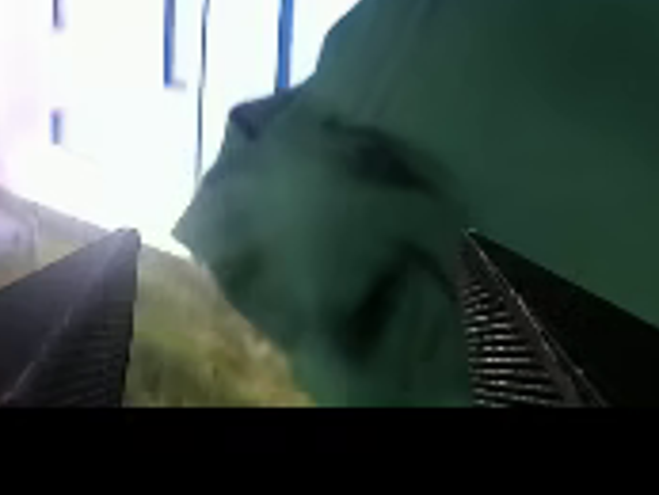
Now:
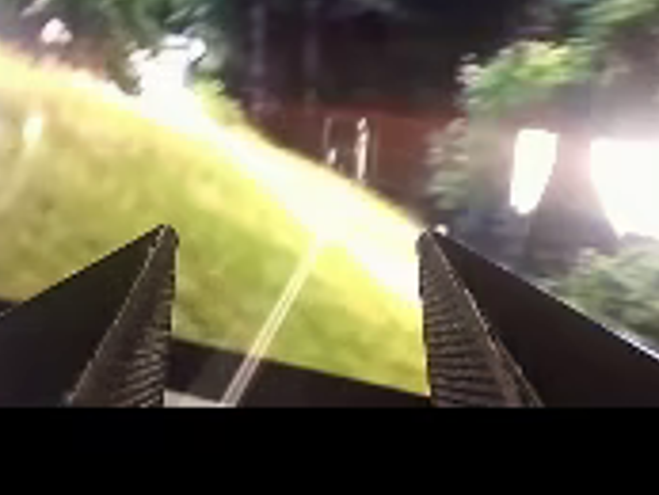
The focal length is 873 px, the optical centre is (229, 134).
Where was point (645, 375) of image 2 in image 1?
on the gripper
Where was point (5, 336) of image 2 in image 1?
on the gripper
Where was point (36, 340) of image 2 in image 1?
on the gripper
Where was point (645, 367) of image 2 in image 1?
on the gripper
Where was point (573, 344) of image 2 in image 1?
on the gripper
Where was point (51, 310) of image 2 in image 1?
on the gripper
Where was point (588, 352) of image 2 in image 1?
on the gripper
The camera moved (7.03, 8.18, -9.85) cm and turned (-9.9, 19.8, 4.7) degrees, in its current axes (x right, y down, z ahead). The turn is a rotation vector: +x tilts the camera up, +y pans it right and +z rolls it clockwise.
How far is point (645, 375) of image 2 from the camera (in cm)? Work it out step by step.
Same point in image 1: it moves with the camera, so can't triangulate
Depth by eye ≈ 11.1 cm
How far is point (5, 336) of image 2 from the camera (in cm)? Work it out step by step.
Same point in image 1: it moves with the camera, so can't triangulate
Depth by eye ≈ 12.0 cm
